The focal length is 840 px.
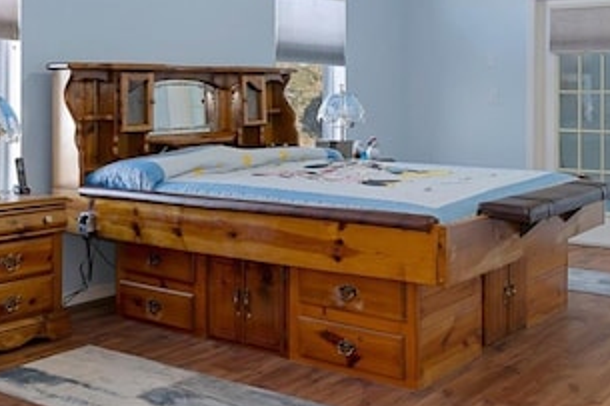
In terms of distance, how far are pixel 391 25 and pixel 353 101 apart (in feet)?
5.09

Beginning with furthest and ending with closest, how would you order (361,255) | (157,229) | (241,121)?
(241,121), (157,229), (361,255)

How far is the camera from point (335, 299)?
3.63 m

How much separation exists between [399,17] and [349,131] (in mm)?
1226

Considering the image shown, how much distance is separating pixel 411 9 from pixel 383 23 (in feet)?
1.38

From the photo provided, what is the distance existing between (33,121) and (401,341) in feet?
7.59

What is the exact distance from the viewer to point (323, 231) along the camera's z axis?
3491mm

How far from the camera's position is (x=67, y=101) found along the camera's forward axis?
4.33m

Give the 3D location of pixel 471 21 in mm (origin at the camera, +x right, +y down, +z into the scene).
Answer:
(1388, -1519, 6855)

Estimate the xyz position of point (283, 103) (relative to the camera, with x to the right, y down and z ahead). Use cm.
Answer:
(-14, -66, 549)

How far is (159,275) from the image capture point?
433 centimetres

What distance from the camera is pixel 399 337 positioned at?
3421 mm

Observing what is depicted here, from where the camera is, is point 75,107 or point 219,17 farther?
point 219,17

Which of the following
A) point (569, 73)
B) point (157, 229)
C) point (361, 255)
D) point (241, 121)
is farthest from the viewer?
point (569, 73)

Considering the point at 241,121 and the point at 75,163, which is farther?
the point at 241,121

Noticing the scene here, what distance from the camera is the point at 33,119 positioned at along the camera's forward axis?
4459 millimetres

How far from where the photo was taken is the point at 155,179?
4.16 metres

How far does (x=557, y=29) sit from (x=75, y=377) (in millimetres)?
4578

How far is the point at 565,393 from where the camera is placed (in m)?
3.34

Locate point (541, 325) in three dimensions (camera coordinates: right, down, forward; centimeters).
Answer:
(119, 61, 426)

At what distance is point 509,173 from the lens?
14.3 ft

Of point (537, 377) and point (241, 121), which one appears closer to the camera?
point (537, 377)

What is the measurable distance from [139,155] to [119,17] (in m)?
0.83
